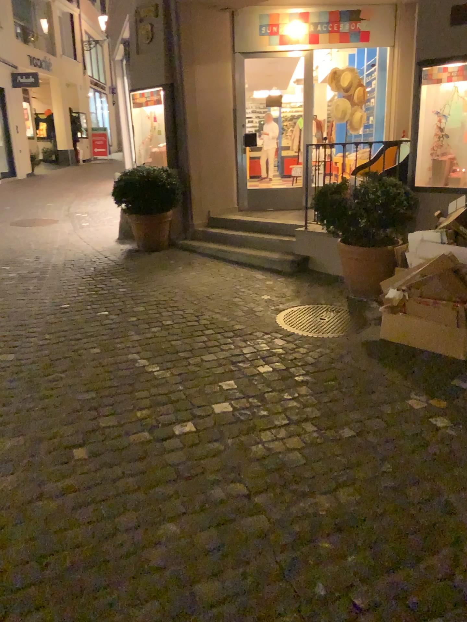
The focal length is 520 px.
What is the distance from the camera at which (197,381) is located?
9.96 feet

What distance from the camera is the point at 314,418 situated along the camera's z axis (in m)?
2.65

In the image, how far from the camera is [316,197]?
439 cm

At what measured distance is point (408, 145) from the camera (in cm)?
451

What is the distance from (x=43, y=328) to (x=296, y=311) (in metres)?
1.97

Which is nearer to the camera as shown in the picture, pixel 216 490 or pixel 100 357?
pixel 216 490

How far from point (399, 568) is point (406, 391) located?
1.33 metres

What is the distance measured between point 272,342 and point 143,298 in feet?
4.74

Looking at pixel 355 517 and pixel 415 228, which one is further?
pixel 415 228

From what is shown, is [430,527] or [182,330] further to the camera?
[182,330]

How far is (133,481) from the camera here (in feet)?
7.12

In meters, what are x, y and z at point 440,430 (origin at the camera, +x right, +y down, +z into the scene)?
(1.02, 0.62, 2.54)

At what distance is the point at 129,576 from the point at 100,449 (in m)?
0.78

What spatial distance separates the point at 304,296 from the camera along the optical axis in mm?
4574

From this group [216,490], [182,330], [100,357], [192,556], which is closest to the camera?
[192,556]

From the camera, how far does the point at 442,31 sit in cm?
392

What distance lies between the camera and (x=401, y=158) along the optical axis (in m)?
4.59

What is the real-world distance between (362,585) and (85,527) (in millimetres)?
994

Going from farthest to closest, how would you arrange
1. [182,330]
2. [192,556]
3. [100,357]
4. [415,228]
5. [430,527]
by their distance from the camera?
1. [415,228]
2. [182,330]
3. [100,357]
4. [430,527]
5. [192,556]

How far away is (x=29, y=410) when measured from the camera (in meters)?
2.73

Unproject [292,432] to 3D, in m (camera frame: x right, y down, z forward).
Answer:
(0.29, 0.63, 2.52)

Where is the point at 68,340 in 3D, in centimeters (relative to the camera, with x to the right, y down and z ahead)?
(-116, 25, 363)

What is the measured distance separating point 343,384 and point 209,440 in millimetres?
944
